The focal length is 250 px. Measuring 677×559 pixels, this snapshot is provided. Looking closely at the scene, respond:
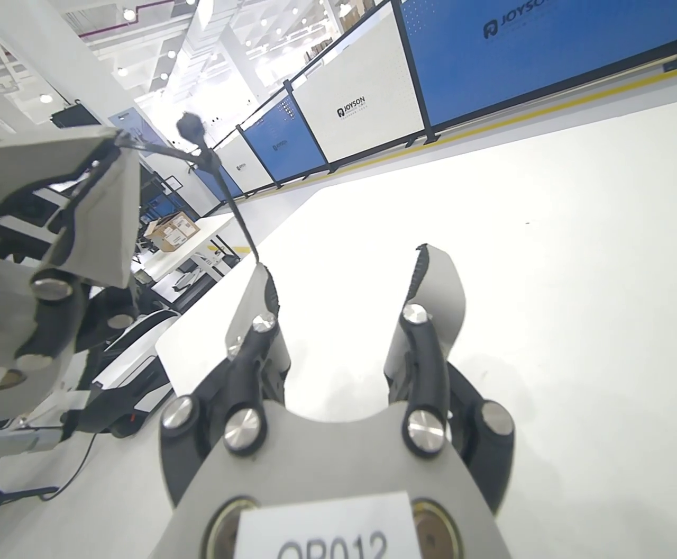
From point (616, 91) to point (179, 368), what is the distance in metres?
2.313

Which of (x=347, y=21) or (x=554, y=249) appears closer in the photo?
(x=554, y=249)

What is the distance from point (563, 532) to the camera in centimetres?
11.0

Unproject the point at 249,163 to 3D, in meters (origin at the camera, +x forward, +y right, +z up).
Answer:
(3.514, -1.360, 1.564)

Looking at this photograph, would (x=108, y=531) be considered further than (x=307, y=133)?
No

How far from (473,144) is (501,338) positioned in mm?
1960

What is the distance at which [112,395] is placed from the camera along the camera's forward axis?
1.325 metres

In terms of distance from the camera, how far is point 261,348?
7.9 centimetres

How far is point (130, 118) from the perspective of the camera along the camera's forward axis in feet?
10.946

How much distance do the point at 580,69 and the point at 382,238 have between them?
2.017 meters

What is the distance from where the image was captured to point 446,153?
1822 millimetres

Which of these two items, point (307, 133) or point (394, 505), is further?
point (307, 133)

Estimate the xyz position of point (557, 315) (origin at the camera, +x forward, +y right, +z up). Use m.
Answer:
(0.180, 0.163, -0.035)

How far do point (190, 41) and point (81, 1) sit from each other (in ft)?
5.215

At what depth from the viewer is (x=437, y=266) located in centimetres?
10.1

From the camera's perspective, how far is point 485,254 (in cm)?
25.3

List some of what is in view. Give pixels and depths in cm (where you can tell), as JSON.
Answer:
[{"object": "thin black plastic zip tie", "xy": [234, 206]}, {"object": "matte white rectangular counter", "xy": [476, 212], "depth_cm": 30.4}]

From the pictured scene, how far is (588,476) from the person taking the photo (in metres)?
0.119
